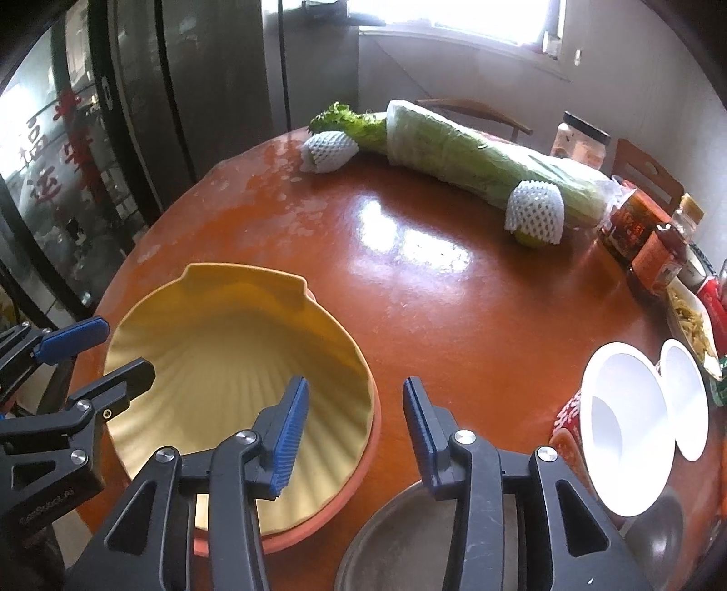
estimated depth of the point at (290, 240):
0.238 m
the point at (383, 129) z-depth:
0.288 m
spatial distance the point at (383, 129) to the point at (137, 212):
1.675 m
